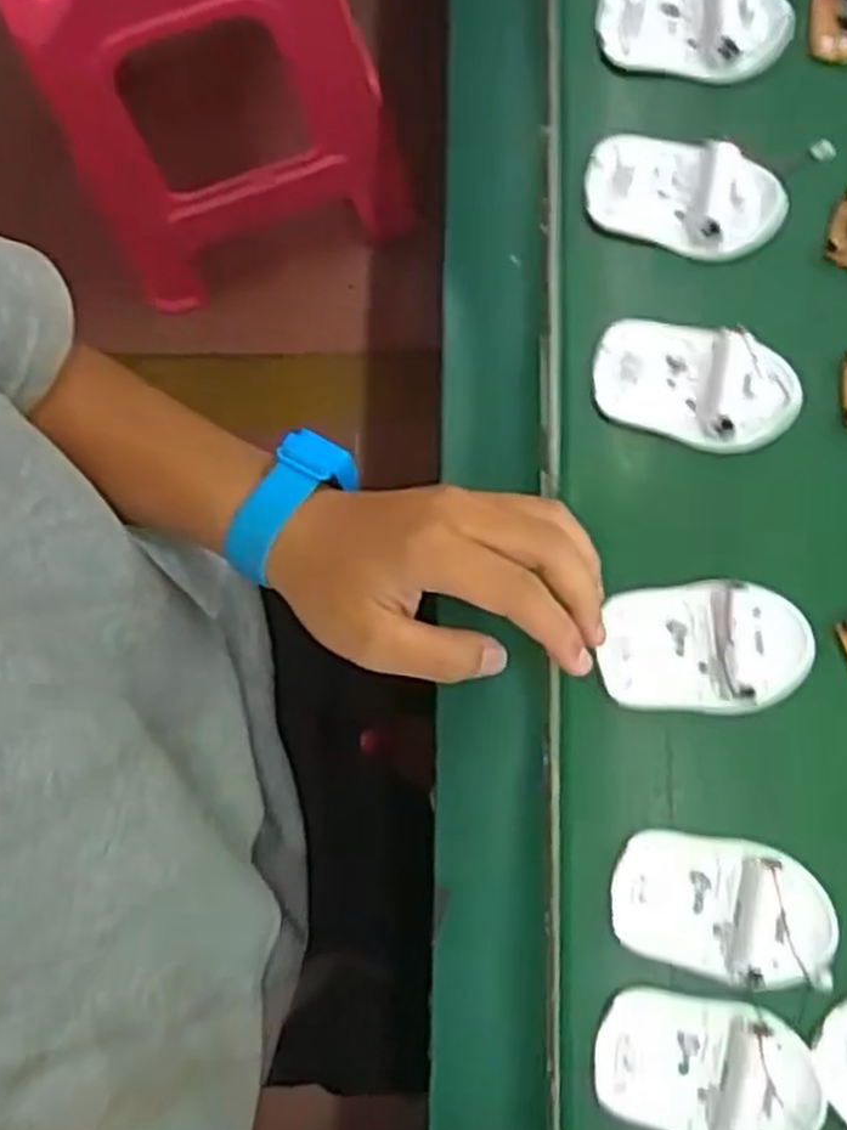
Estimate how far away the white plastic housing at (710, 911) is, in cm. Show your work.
Opposite edges: (609, 892), (840, 932)
Physical size: about 10.5 cm
Size in the image = sqrt((840 - 609)^2 + (932 - 892)^2) = 234 px
Focal length: about 930 px
Distance = focal length * physical size / size in the image = 930 * 10.5 / 234 = 41.7 cm
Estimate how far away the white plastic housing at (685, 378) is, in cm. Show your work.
Opposite edges: (592, 378), (803, 399)
Physical size: about 10.4 cm
Size in the image = sqrt((803 - 592)^2 + (399 - 378)^2) = 212 px
Distance = focal length * physical size / size in the image = 930 * 10.4 / 212 = 45.6 cm
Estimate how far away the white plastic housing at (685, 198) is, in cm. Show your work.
Opposite edges: (582, 194), (788, 209)
Physical size: about 10.6 cm
Size in the image = sqrt((788 - 582)^2 + (209 - 194)^2) = 207 px
Distance = focal length * physical size / size in the image = 930 * 10.6 / 207 = 47.6 cm
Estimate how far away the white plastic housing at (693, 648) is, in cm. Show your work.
Opposite edges: (601, 641), (816, 654)
Physical size: about 10.0 cm
Size in the image = sqrt((816 - 601)^2 + (654 - 641)^2) = 215 px
Distance = focal length * physical size / size in the image = 930 * 10.0 / 215 = 43.3 cm
